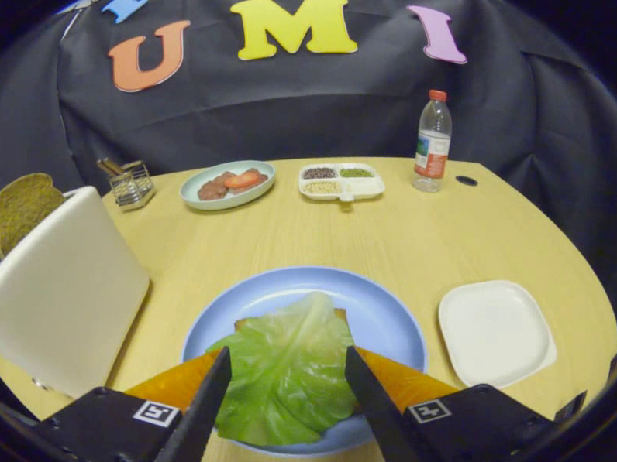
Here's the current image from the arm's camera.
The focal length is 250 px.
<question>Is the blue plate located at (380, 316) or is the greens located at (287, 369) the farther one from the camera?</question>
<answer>The blue plate</answer>
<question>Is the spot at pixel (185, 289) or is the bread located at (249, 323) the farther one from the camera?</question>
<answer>The spot at pixel (185, 289)</answer>
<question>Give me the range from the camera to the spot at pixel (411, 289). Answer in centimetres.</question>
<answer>26 centimetres</answer>
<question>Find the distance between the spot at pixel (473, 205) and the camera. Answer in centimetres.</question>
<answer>42 centimetres</answer>
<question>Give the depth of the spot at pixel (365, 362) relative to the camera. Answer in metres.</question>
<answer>0.11 metres</answer>
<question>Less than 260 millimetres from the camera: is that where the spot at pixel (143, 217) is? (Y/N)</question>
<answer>N</answer>
